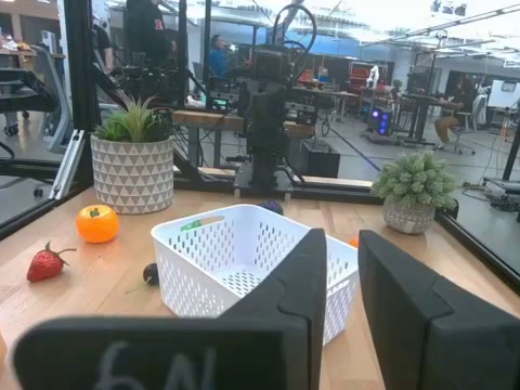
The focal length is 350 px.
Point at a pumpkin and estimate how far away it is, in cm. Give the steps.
Position in the image: (98, 217)
Endpoints: (98, 205), (98, 242)
Apparent span = 242 − 205 = 37 px
Physical span ≈ 5.2 cm
Distance = focal length × physical span / apparent span = 350 × 5.2 / 37 = 49.2 cm
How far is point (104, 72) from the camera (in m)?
0.677
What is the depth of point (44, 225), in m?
0.533
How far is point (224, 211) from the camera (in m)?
0.445
